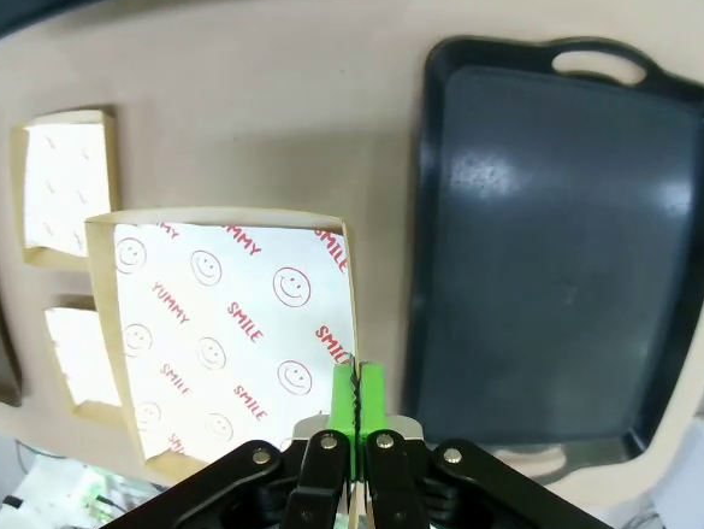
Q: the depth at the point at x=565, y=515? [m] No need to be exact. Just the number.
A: 0.07
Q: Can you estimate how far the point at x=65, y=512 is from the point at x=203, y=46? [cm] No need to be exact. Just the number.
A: 81
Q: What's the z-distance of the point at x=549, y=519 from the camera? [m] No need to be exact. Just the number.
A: 0.07
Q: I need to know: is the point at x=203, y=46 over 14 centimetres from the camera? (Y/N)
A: Y
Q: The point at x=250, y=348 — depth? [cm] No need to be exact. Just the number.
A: 17
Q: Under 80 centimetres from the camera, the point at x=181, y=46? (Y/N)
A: Y
